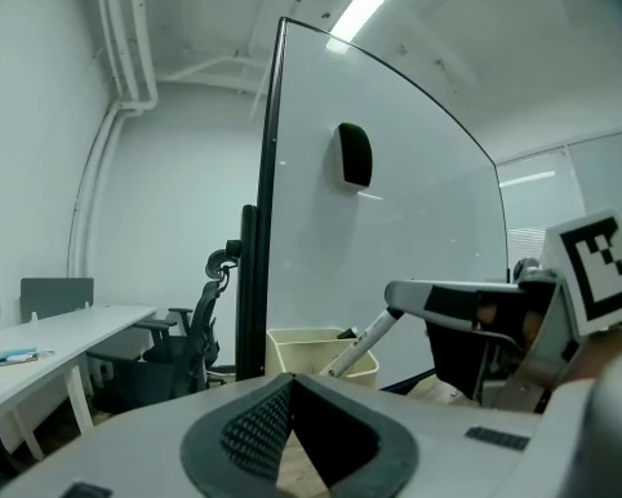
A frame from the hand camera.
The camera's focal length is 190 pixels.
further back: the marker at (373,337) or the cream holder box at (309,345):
the cream holder box
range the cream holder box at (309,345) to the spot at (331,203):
214mm
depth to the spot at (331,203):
312mm
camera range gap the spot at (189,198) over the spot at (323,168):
1408mm
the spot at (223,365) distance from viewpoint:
1632mm
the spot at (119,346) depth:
564mm
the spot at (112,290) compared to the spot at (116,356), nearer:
the spot at (116,356)
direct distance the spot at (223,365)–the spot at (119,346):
1315mm
